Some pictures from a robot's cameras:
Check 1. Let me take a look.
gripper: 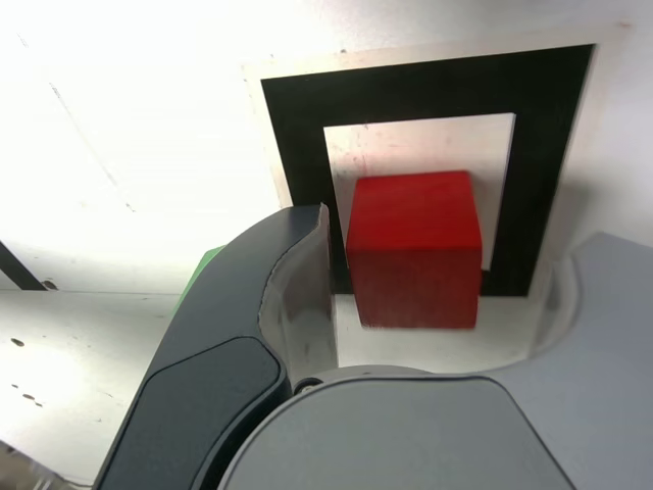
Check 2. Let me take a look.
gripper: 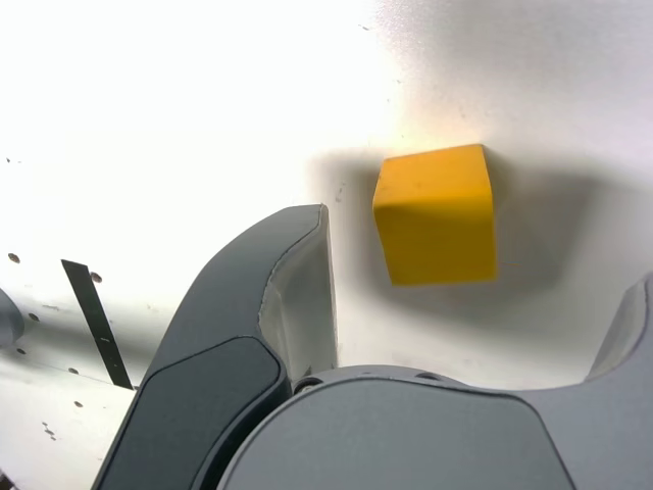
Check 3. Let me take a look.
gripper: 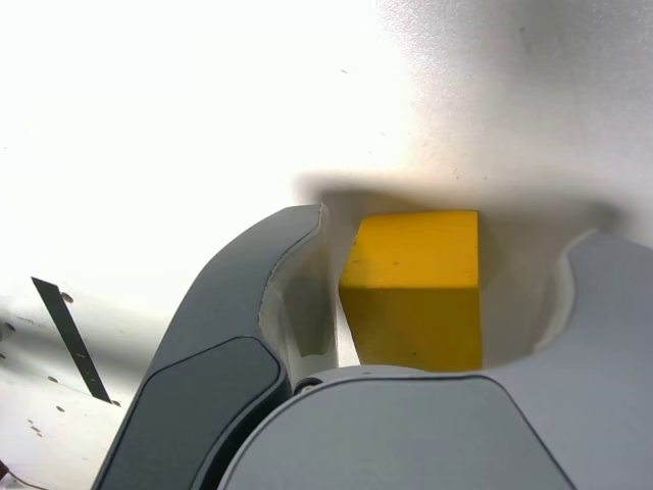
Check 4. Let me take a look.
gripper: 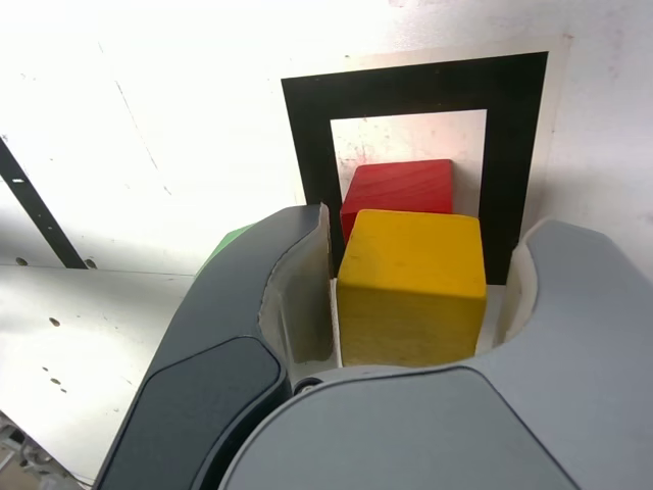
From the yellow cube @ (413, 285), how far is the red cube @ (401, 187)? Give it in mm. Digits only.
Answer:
58
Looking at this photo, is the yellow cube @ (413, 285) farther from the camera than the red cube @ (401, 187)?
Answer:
no
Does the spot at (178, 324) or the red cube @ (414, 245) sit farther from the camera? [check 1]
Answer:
red cube @ (414, 245)
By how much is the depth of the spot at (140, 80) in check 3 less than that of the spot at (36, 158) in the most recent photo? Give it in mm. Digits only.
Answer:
79
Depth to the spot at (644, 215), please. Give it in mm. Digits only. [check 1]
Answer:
141
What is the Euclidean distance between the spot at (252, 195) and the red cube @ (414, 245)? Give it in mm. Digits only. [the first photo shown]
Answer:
75
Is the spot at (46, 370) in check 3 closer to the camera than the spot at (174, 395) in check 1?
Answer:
no
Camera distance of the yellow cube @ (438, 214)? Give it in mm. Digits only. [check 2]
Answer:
138
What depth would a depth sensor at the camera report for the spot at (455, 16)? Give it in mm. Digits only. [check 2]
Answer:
136
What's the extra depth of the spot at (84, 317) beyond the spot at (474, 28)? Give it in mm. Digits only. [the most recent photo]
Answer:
179
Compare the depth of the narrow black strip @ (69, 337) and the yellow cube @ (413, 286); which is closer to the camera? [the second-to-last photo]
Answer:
yellow cube
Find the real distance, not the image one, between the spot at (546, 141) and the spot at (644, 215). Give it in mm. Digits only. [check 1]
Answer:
50
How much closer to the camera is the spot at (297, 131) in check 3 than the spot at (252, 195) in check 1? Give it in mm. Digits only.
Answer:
26
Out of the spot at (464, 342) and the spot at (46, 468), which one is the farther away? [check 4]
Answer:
spot at (46, 468)
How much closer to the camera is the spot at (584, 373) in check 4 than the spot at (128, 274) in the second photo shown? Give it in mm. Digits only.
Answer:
201
